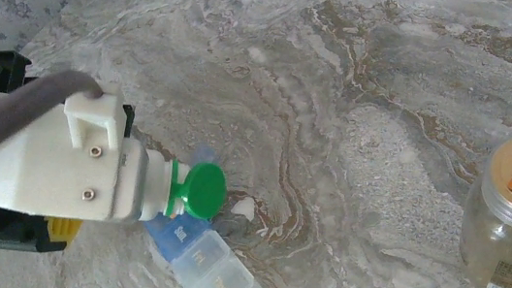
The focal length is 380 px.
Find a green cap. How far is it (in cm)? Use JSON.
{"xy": [202, 192], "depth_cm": 25.8}
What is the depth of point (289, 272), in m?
0.256
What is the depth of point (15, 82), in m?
0.189
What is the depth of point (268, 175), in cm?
30.5
